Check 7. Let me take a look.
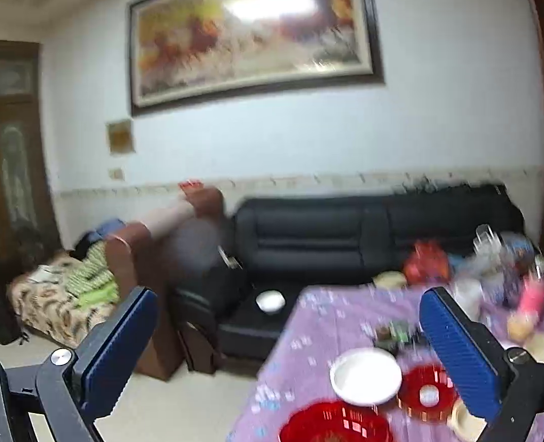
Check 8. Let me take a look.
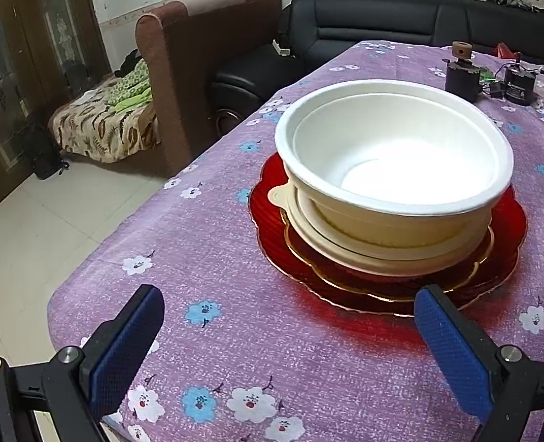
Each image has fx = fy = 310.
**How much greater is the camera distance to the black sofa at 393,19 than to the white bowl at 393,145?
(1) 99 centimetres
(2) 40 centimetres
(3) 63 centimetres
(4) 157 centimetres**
(1) 99 centimetres

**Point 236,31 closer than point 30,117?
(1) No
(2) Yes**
(2) Yes

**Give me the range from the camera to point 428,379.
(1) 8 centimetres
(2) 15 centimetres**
(2) 15 centimetres

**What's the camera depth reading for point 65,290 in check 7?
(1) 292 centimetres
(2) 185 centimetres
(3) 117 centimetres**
(2) 185 centimetres

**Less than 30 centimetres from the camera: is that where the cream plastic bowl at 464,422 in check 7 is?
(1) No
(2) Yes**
(1) No

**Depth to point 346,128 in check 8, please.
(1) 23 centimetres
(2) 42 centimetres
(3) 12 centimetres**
(1) 23 centimetres

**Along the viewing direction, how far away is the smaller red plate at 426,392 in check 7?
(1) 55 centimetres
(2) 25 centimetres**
(1) 55 centimetres

